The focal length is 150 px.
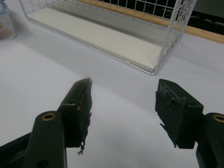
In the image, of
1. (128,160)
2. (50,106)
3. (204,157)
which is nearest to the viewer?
(204,157)

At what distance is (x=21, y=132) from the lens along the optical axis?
20.8 centimetres

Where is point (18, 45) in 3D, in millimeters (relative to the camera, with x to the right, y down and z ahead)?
(-217, -89, 347)

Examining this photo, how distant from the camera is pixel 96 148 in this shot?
0.20 meters

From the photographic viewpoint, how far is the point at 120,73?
295 millimetres

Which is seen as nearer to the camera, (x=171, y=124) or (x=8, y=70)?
(x=171, y=124)

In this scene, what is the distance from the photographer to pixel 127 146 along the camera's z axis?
20.1 centimetres

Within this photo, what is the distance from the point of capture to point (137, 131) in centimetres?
21.6

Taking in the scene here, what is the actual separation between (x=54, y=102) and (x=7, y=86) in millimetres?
97

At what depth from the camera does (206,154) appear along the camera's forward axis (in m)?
0.07

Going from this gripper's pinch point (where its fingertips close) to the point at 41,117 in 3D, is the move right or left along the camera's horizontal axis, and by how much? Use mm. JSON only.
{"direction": "left", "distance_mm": 39}

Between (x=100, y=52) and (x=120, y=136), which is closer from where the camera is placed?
(x=120, y=136)

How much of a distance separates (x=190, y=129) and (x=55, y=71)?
26.7 centimetres

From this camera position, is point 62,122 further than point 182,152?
No

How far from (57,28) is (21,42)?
0.305ft

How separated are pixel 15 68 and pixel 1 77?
0.095 ft

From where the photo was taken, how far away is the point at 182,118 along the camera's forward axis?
73mm

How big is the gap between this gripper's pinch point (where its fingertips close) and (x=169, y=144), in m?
0.14

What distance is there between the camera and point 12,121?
0.716ft

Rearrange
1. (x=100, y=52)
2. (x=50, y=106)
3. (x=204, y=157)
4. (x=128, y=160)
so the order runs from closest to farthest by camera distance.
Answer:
1. (x=204, y=157)
2. (x=128, y=160)
3. (x=50, y=106)
4. (x=100, y=52)

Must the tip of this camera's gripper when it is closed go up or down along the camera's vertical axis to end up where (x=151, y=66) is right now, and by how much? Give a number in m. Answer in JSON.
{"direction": "up", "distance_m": 0.039}

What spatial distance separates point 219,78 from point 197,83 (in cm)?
5.0

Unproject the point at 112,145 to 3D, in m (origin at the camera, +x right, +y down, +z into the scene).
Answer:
(0.000, 0.082, 0.201)

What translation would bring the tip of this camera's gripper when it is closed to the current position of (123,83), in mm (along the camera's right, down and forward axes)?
(14, -7, 165)

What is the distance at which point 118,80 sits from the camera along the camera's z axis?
282 millimetres

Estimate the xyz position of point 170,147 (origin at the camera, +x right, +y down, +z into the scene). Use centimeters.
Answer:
(7.8, 8.4, 20.3)

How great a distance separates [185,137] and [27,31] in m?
0.44
